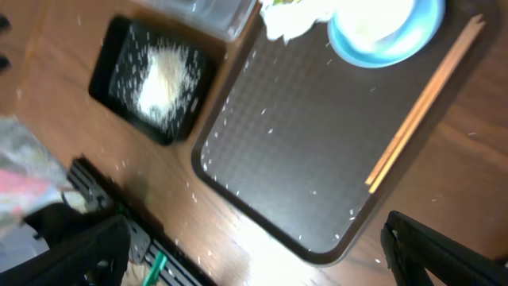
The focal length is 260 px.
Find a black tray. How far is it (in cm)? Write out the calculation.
Position in the image: (337, 104)
Edge pixels: (258, 33), (397, 129)
Apparent size = sqrt((397 - 258)**2 + (129 - 33)**2) = 169 px
Real size ~ 25.8 cm
Depth = focal length * real size / apparent size = 260 * 25.8 / 169 = 39.7 cm
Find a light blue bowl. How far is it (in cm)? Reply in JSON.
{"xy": [417, 31], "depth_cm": 30.0}
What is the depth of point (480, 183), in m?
0.303
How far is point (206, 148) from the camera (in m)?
0.466
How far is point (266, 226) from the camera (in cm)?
41.2
